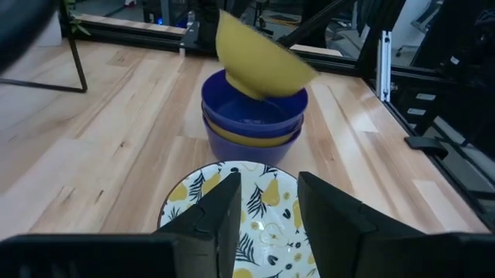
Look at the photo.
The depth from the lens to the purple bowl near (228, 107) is 30.6 cm.
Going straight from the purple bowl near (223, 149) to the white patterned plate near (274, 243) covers 11.2 cm.
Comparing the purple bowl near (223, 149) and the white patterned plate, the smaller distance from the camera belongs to the white patterned plate.
